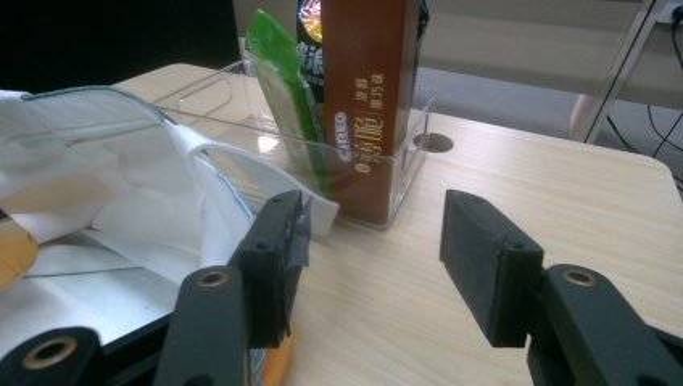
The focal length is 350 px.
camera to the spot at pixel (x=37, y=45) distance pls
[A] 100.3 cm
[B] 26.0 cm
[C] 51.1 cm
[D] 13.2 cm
A
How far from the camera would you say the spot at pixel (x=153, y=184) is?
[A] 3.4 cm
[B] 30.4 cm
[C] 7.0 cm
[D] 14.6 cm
B
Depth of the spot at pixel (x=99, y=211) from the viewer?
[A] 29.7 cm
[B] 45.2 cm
A
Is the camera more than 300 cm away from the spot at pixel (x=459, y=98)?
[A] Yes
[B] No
B
